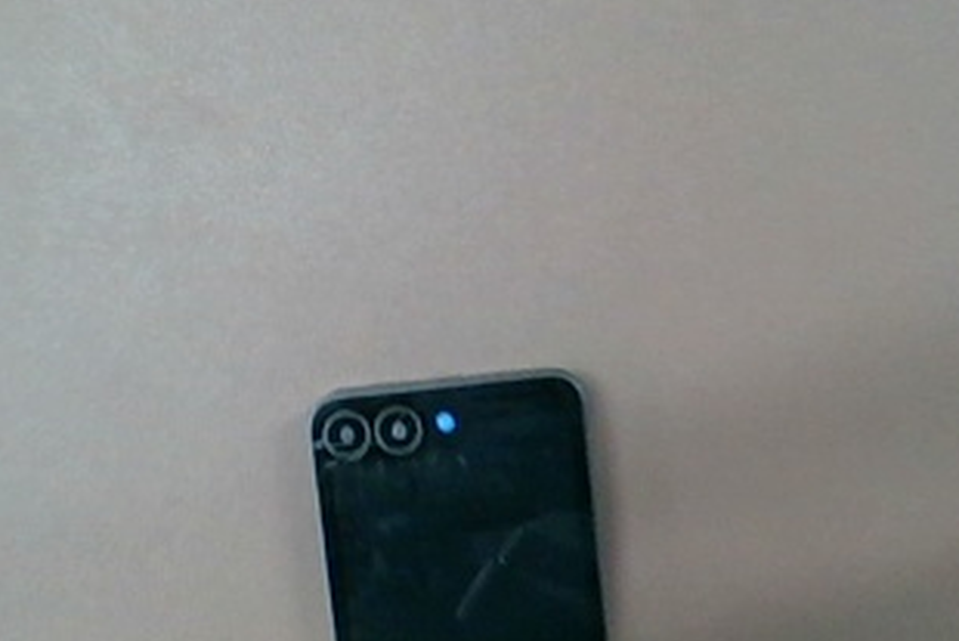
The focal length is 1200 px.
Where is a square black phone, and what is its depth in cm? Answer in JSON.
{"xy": [453, 481], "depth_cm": 32.0}
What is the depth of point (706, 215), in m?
0.32
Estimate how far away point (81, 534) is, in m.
0.32
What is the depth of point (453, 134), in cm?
31.3
